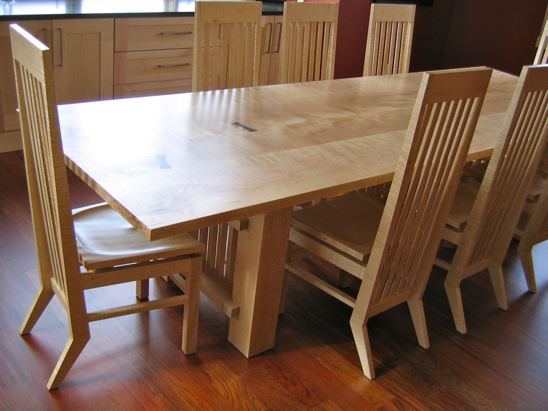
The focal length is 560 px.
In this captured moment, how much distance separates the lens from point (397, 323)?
2219 millimetres

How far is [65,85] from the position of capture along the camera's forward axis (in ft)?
10.5

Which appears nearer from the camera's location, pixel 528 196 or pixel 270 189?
pixel 270 189

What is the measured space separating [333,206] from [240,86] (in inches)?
36.1

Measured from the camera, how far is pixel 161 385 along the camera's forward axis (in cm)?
175

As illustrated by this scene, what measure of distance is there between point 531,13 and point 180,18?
3018mm

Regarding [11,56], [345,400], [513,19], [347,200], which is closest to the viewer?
[345,400]

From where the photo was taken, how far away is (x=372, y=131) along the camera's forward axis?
82.1 inches

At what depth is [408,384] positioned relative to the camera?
6.22 ft

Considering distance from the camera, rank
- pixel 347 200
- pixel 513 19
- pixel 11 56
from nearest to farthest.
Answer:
pixel 347 200, pixel 11 56, pixel 513 19

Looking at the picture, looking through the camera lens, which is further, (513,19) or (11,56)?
(513,19)

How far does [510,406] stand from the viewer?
1.85m

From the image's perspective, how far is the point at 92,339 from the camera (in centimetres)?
191

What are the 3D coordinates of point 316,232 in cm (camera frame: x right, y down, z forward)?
(15, 10, 195)

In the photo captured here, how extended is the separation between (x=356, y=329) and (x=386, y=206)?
46 cm

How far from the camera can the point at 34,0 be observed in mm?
3327

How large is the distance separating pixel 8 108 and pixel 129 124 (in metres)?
1.57

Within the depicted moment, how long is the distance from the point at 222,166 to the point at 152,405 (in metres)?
0.74

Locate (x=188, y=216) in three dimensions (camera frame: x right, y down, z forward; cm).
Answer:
(-20, 3, 133)

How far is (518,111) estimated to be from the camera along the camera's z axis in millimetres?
1835

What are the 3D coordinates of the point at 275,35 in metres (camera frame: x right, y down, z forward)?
(0.01, -1.22, 4.03)

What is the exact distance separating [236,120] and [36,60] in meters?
0.83
